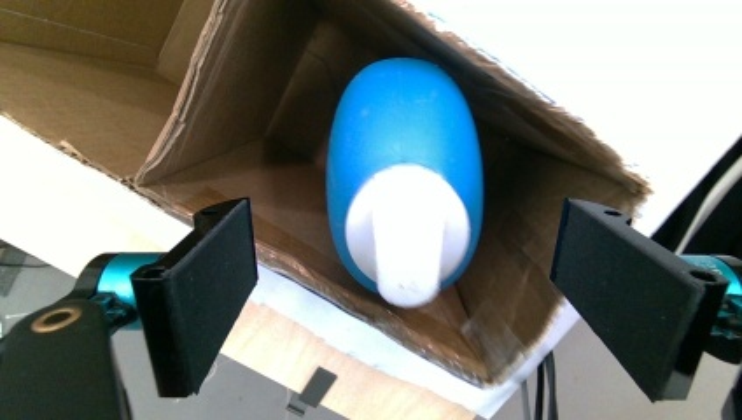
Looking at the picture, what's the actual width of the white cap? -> 3.3cm
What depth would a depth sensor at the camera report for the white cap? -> 9.7cm
